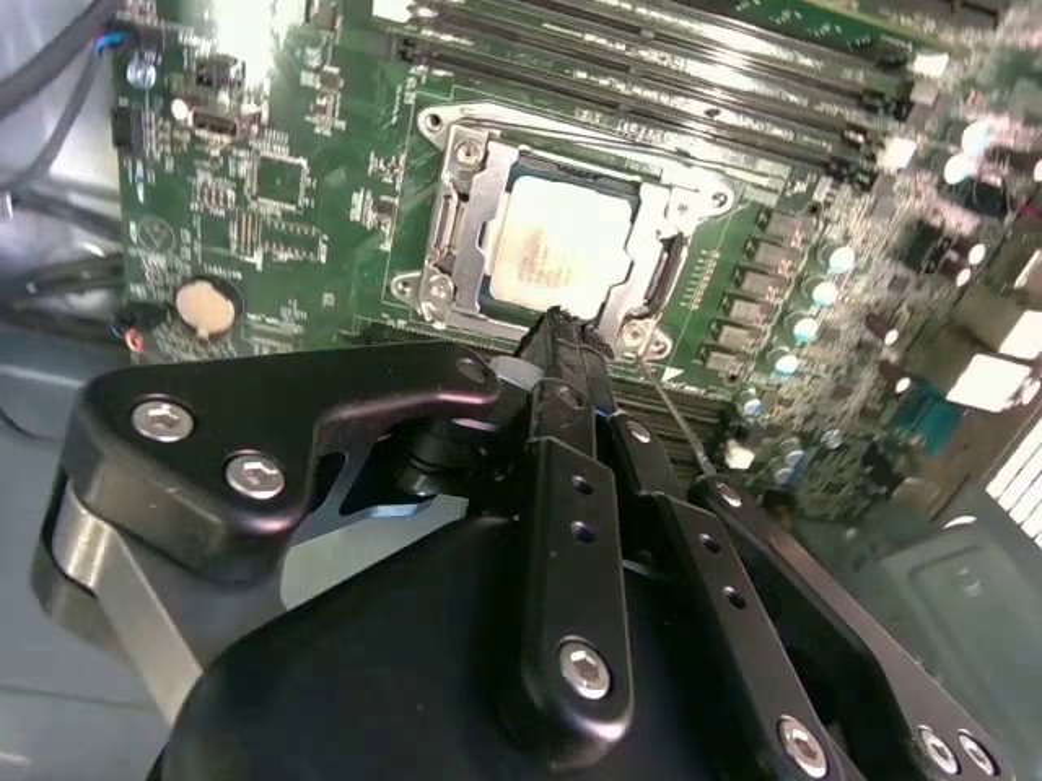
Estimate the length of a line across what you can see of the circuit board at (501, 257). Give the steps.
Real size ~ 30.0 cm
Edge pixels: (127, 257), (1031, 257)
Size in the image = 1031 - 127 = 904 px
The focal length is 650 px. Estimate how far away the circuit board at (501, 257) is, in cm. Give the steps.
Distance from the camera = focal length * real size / size in the image = 650 * 30.0 / 904 = 21.6 cm
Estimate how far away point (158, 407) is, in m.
0.07
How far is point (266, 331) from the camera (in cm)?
23.5
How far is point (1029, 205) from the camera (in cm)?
20.3
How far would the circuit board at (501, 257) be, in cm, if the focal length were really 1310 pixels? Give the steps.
Distance from the camera = focal length * real size / size in the image = 1310 * 30.0 / 904 = 43.5 cm
